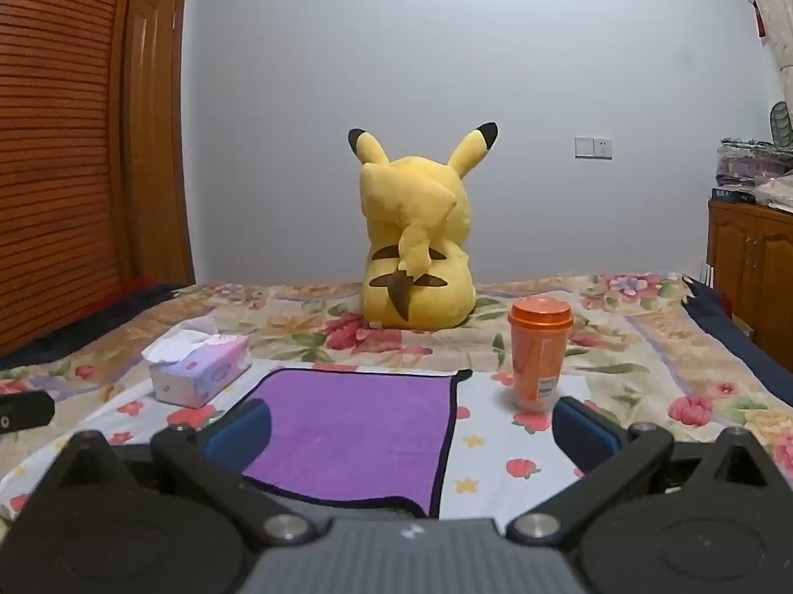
Q1. Someone ordered these by distance from the lens, farthest first: the orange cup, then the yellow plush toy. Is that wrong or correct?
A1. Wrong.

Q2. Would the left arm have the shorter reach to the orange cup, if arms stood at the photo's left and right edges?
A2. No.

Q3. Under the convention that brightness falls off with distance from the lens in a depth image, which object shows up more dimly, the yellow plush toy or the orange cup?
A3. The yellow plush toy.

Q4. If a loop walks image rows from top to bottom, which of the orange cup or the yellow plush toy does it hit last?
A4. The orange cup.

Q5. If the gripper were lined up over the orange cup but meant to reach the yellow plush toy, which way should it shift in the image, right or left?
A5. Left.

Q6. If pixels are streamed from the bottom row upward, does the yellow plush toy arrive after the orange cup?
A6. Yes.

